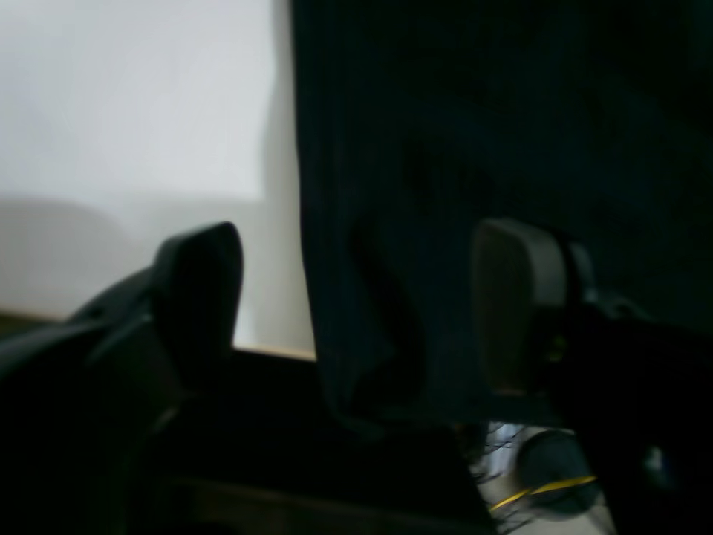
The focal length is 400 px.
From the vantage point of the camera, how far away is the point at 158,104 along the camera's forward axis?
0.172 metres

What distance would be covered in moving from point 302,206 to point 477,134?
0.239ft

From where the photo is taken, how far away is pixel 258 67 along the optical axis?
0.548 ft

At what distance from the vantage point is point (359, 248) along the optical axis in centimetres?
15.2

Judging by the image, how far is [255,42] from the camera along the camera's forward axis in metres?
0.166

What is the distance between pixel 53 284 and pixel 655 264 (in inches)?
10.02

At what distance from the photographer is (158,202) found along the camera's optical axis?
17.7 centimetres

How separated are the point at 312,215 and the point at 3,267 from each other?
14.8 centimetres

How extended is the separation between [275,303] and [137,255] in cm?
6.5

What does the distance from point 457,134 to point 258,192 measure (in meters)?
0.084

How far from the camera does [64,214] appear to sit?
181 millimetres

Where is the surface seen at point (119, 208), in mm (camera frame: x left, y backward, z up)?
(103, -179, 26)

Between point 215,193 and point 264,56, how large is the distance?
60mm

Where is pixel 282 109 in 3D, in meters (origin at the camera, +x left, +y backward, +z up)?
(0.030, -0.168, 0.065)

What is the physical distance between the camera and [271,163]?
0.562 feet

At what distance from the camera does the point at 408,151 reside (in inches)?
5.87

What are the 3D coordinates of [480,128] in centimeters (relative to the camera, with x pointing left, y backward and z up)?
(-4.6, -14.8, 5.1)

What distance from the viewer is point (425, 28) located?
162 millimetres
